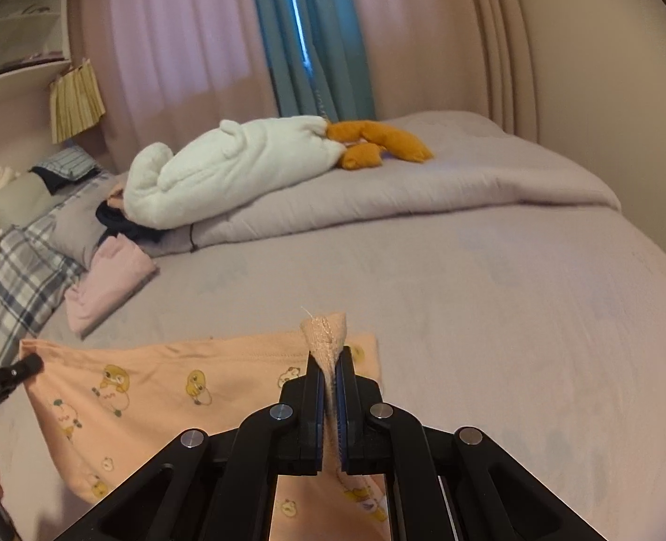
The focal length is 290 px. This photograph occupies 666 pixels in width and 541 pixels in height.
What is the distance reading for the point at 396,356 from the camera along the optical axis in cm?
31.3

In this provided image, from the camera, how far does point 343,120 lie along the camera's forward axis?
116.8 centimetres

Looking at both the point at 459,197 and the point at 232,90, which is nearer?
the point at 459,197

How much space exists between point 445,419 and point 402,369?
7.7 centimetres

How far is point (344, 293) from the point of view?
42.1 centimetres

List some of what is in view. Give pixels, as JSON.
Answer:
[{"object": "garment", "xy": [166, 390]}]

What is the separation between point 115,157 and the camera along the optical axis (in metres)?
1.222

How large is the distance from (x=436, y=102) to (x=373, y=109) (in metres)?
0.299

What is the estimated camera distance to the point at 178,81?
3.468ft

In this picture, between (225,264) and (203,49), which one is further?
(203,49)

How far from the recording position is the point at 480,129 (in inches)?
35.46

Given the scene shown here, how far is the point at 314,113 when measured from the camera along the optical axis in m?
1.147

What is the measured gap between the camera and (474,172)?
52.8 cm

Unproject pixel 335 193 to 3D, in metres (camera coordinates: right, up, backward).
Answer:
(0.005, 0.157, -0.577)

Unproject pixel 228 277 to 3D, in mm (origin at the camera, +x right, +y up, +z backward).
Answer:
(-195, -12, -519)

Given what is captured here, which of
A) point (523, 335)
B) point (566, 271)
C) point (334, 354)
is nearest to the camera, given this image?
point (334, 354)

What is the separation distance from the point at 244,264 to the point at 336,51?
1.041 metres

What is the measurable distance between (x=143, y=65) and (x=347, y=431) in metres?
1.706
